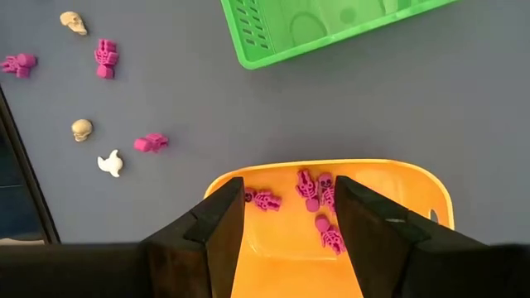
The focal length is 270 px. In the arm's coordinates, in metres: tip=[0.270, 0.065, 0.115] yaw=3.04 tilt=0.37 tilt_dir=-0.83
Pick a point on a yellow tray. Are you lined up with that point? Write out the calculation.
Yellow tray: at (290, 268)
Where the gripper would land: (310, 163)
Error right in the picture ≈ -0.018 m
Error up in the picture ≈ -0.096 m
Picture right, in the arm's axes = (cos(yaw), sin(yaw)) = (cos(3.04), sin(3.04)) = (-0.995, 0.101)
Picture up, in the arm's axes = (-sin(yaw), cos(yaw)) = (-0.101, -0.995)
Move = error right × picture right + error up × picture up = -0.018 × (-0.995, 0.101) + (-0.096) × (-0.101, -0.995) = (0.028, 0.094) m
Target = tip + move = (0.270, 0.065) + (0.028, 0.094) = (0.298, 0.159) m
Length of the move = √(0.028² + 0.094²) = 0.098 m
Lined up (within 0.02 m)? 0.098 ≥ 0.02, so no
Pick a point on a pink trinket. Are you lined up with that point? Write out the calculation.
Pink trinket: at (332, 239)
Where the gripper would land: (310, 163)
Error right in the picture ≈ 0.015 m
Error up in the picture ≈ -0.067 m
Picture right, in the arm's axes = (cos(yaw), sin(yaw)) = (cos(3.04), sin(3.04)) = (-0.995, 0.101)
Picture up, in the arm's axes = (-sin(yaw), cos(yaw)) = (-0.101, -0.995)
Move = error right × picture right + error up × picture up = 0.015 × (-0.995, 0.101) + (-0.067) × (-0.101, -0.995) = (-0.008, 0.068) m
Target = tip + move = (0.270, 0.065) + (-0.008, 0.068) = (0.262, 0.133) m
Length of the move = √((-0.008)² + 0.068²) = 0.068 m
Lined up (within 0.02 m)? 0.068 ≥ 0.02, so no
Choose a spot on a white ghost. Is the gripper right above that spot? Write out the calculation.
White ghost: at (111, 165)
Where the gripper would land: (310, 163)
Error right in the picture ≈ -0.196 m
Error up in the picture ≈ -0.015 m
Picture right, in the arm's axes = (cos(yaw), sin(yaw)) = (cos(3.04), sin(3.04)) = (-0.995, 0.101)
Picture up, in the arm's axes = (-sin(yaw), cos(yaw)) = (-0.101, -0.995)
Move = error right × picture right + error up × picture up = -0.196 × (-0.995, 0.101) + (-0.015) × (-0.101, -0.995) = (0.197, -0.005) m
Target = tip + move = (0.270, 0.065) + (0.197, -0.005) = (0.467, 0.060) m
Length of the move = √(0.197² + (-0.005)²) = 0.197 m
Lined up (within 0.02 m)? 0.197 ≥ 0.02, so no
